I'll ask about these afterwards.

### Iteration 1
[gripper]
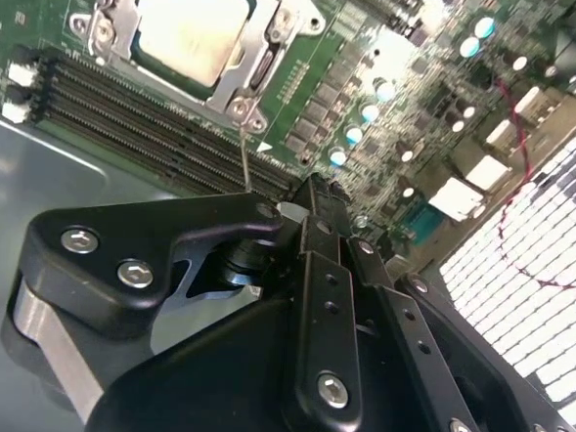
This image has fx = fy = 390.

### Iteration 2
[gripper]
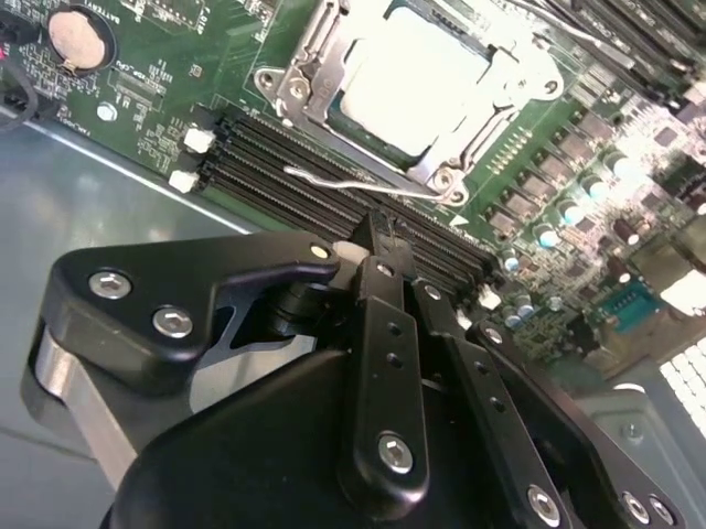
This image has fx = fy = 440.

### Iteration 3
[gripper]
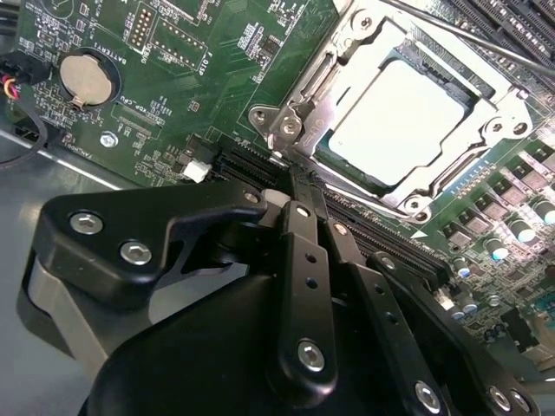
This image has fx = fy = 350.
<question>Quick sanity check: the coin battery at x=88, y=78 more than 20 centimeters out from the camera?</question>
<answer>No.</answer>
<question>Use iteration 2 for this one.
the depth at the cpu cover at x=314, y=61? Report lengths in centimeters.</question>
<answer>About 16.0 centimeters.</answer>
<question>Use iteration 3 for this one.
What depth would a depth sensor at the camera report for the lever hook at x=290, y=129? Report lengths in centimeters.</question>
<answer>About 14.3 centimeters.</answer>
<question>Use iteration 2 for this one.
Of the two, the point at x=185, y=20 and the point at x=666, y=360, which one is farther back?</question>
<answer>The point at x=666, y=360.</answer>
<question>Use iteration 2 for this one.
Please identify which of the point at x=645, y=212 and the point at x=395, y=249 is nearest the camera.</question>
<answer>The point at x=395, y=249.</answer>
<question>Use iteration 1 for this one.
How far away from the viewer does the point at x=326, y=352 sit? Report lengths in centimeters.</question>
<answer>About 6.8 centimeters.</answer>
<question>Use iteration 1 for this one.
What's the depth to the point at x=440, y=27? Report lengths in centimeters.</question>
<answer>About 17.7 centimeters.</answer>
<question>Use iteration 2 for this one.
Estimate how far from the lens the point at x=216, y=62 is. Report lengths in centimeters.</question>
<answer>About 16.7 centimeters.</answer>
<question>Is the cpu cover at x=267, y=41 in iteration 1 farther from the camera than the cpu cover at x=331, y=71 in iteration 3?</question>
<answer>Yes.</answer>
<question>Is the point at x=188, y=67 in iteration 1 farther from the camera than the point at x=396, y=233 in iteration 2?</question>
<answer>Yes.</answer>
